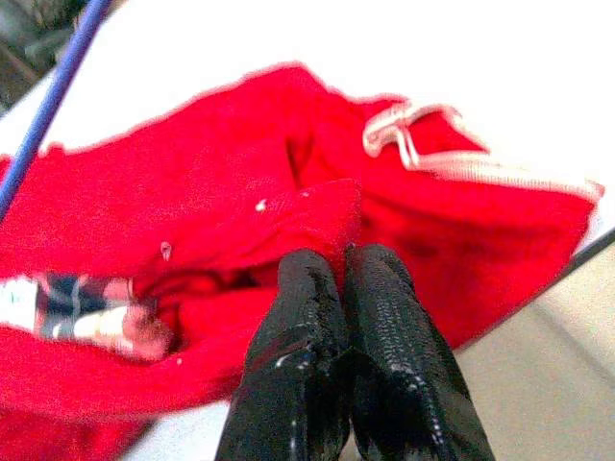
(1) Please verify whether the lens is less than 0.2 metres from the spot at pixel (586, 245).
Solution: yes
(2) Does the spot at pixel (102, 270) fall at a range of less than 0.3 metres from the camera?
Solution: yes
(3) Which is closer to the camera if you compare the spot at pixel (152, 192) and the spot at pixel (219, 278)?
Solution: Should be the spot at pixel (219, 278).
